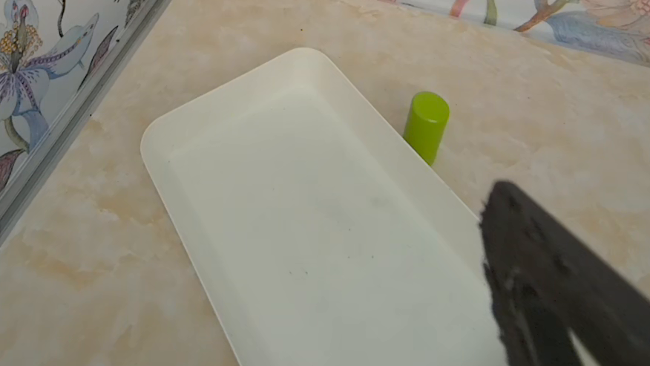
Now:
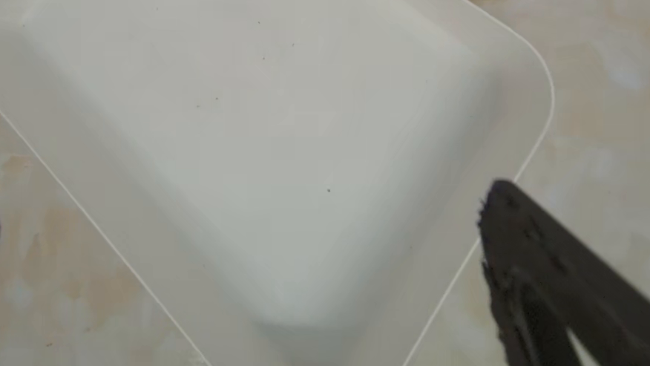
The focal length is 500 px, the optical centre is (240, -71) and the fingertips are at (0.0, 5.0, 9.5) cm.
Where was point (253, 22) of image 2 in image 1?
[343, 229]
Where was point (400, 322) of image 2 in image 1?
out of view
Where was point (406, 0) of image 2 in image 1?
[464, 260]
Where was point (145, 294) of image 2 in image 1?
out of view
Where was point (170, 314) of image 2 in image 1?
out of view
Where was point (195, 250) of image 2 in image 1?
out of view
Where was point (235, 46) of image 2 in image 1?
[326, 241]
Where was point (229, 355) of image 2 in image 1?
out of view
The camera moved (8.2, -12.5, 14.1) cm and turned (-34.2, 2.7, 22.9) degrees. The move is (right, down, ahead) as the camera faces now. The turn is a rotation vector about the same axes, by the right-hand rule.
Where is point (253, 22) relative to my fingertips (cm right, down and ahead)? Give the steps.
Match in image 1: (343, 229)
Lens distortion: small, but non-square pixels can throw off triangulation
Estimated depth ~ 29.3 cm
Right of the camera ~ 0.8 cm
Down from the camera ~ 5.1 cm
Offset = (right, down, depth) - fingertips = (0.8, 5.1, 29.3) - (0.0, 5.0, 9.5) = (0.8, 0.1, 19.8) cm
If I closed now, would that point be between the fingertips? no
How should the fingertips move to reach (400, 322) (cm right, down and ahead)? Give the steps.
Match in image 1: out of view, so can't triangulate
Estimated depth ~ 22.0 cm
Right of the camera ~ 7.1 cm
Down from the camera ~ 16.2 cm
Offset = (right, down, depth) - fingertips = (7.1, 16.2, 22.0) - (0.0, 5.0, 9.5) = (7.1, 11.2, 12.5) cm
If I closed now, would that point be between the fingertips? no
